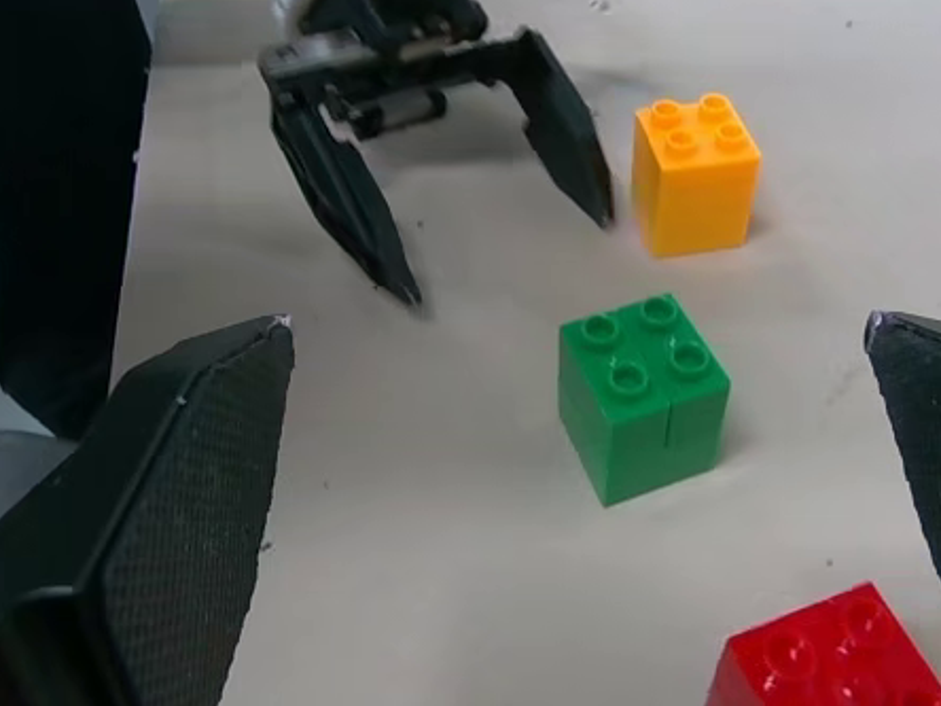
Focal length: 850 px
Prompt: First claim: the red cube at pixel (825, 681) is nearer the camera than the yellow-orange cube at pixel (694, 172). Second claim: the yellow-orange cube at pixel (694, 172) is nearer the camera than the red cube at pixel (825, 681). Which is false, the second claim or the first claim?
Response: the second claim

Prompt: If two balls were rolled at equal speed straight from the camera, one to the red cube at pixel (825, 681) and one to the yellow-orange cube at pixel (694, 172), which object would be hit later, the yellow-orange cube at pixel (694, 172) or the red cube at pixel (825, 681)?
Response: the yellow-orange cube

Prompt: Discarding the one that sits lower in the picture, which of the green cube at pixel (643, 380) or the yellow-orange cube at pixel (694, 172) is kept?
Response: the yellow-orange cube

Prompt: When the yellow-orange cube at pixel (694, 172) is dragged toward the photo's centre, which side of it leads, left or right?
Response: left

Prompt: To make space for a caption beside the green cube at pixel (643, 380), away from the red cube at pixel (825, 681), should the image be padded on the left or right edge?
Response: left

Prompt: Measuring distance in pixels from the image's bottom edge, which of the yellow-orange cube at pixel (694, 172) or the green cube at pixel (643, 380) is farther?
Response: the yellow-orange cube

